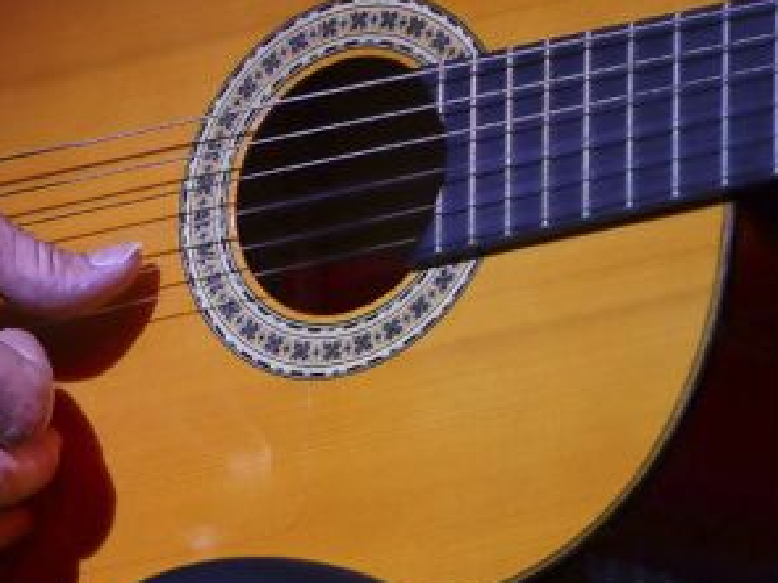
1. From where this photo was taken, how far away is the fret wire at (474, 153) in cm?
86.7
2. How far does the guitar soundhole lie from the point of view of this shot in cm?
96.0
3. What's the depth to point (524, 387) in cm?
84.8
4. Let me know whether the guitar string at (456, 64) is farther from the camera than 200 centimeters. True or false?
False
